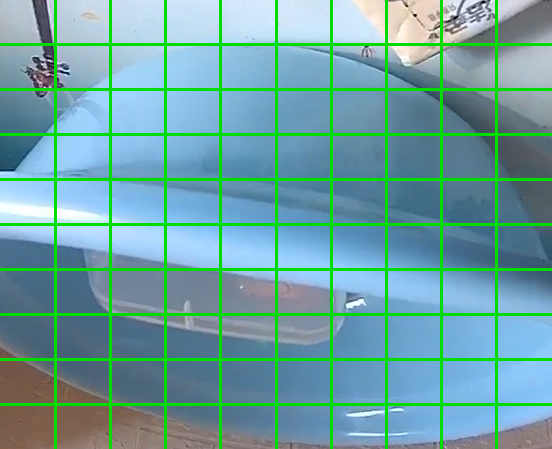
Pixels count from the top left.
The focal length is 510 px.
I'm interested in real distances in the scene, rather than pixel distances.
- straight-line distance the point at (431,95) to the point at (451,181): 60 millimetres
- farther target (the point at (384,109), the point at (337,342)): The point at (337,342)
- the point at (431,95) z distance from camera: 163 millimetres
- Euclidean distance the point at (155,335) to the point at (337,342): 98 millimetres
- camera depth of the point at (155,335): 267 millimetres
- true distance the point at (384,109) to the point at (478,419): 173 millimetres
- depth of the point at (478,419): 222 millimetres
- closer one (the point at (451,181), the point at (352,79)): The point at (451,181)
